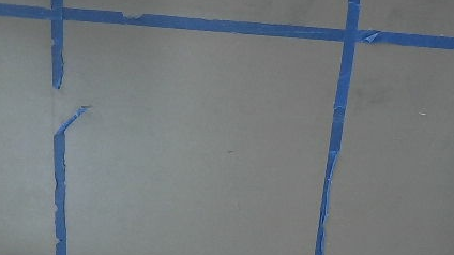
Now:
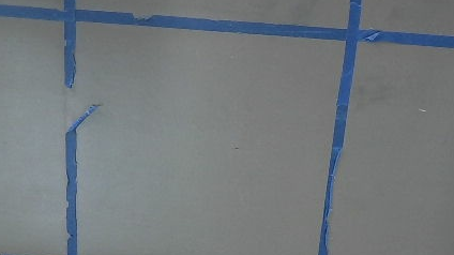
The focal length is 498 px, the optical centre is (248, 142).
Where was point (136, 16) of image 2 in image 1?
[126, 15]
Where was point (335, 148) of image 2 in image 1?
[332, 152]
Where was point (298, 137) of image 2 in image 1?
[293, 141]
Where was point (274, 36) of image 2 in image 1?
[269, 37]
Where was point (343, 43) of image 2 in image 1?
[341, 44]
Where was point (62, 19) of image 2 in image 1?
[49, 18]
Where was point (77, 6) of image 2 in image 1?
[65, 5]
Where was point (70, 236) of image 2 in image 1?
[58, 241]
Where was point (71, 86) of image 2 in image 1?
[59, 87]
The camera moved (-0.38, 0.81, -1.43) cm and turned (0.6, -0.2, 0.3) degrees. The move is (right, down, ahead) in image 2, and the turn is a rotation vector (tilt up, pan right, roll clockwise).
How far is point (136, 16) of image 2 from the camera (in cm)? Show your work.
Match in image 1: (126, 15)
Lens distortion: small
Corrected for the turn = (126, 15) rotated by (-0.6, 0.2, -0.3) degrees = (128, 21)
Shift in x = 128 - 136 = -8 px, too small to triangulate
Estimated depth ≈ 42.4 cm
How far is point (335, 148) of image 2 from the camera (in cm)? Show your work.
Match in image 1: (332, 152)
Lens distortion: small
Corrected for the turn = (332, 152) rotated by (-0.6, 0.2, -0.3) degrees = (334, 157)
Shift in y = 157 - 148 = 9 px, too small to triangulate
Estimated depth ≈ 45.5 cm
